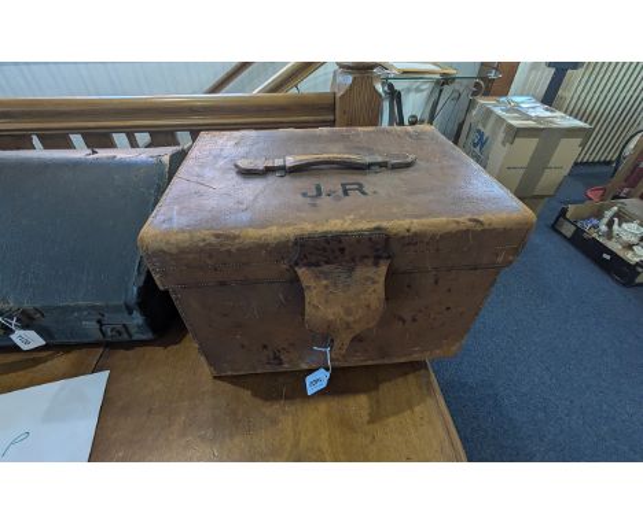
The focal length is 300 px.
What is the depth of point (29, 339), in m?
0.532
